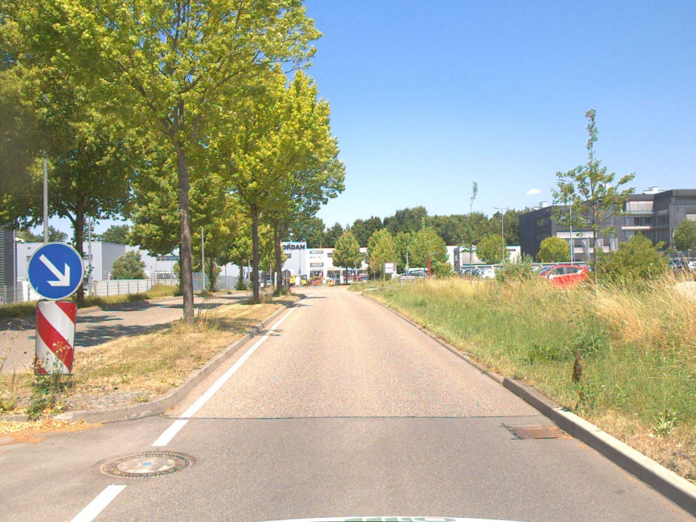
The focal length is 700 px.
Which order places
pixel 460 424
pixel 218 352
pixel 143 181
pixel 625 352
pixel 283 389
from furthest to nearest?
pixel 143 181
pixel 218 352
pixel 625 352
pixel 283 389
pixel 460 424

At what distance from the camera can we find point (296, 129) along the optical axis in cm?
2532

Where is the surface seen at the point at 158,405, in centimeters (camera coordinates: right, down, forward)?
(-200, 145, 745)

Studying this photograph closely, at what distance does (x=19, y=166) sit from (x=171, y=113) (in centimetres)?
646

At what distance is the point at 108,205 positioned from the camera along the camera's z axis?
2905 centimetres

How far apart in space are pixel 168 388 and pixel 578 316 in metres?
7.46

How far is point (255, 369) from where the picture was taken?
10548 mm

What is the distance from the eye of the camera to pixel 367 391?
8583mm

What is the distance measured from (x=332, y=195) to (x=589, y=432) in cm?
3574

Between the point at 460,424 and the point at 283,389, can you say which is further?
the point at 283,389

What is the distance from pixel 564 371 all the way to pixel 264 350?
6245 mm

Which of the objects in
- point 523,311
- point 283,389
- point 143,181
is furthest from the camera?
point 143,181

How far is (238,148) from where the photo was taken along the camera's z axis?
2567cm

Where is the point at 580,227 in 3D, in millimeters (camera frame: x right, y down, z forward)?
(5457, -756, 16398)

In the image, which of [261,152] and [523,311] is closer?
[523,311]

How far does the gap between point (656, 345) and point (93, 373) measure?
746 centimetres

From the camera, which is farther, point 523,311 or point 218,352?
point 523,311

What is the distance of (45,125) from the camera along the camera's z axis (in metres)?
17.7

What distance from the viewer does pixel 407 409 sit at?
7419mm

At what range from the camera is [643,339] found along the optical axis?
10206 mm

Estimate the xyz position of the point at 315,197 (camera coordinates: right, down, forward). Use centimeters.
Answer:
(-187, -344, 3998)

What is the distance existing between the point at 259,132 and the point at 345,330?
37.9 ft

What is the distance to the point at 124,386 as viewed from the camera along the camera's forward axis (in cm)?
801
